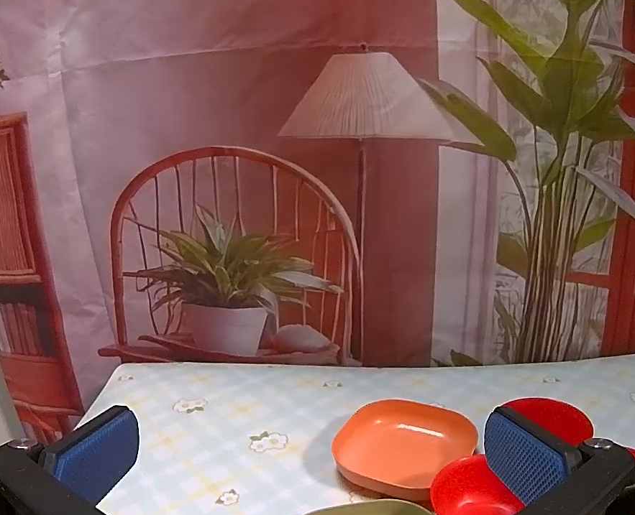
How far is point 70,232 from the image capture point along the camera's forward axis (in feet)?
2.84

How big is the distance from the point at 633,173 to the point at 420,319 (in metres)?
0.41

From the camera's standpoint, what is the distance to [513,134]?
2.380ft

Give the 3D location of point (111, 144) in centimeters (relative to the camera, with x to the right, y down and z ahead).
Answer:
(-32.9, -18.4, 80.6)

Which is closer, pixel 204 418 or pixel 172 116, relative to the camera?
pixel 204 418

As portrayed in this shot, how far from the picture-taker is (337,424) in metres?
0.65

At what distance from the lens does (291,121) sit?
0.76 m

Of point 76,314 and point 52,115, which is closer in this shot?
point 52,115

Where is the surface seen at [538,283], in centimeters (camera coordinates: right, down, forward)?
(34.6, 3.8, 79.0)

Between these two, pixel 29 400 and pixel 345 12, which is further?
pixel 29 400

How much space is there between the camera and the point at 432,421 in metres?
0.61

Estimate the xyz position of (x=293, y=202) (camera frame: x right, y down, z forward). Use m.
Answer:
(-0.035, -0.083, 0.800)

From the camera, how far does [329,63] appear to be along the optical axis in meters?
0.73

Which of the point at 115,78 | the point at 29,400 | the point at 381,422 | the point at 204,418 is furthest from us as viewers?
the point at 29,400

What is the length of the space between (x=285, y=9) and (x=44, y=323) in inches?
27.91

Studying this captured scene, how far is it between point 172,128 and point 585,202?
636 millimetres

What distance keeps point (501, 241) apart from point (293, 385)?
37.6cm

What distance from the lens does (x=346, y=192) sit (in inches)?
30.94

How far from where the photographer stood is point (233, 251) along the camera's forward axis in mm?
838

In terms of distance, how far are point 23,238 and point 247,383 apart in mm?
504

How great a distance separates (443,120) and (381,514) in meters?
0.53

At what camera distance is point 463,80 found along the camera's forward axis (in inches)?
27.98

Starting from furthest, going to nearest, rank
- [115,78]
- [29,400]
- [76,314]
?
[29,400] → [76,314] → [115,78]
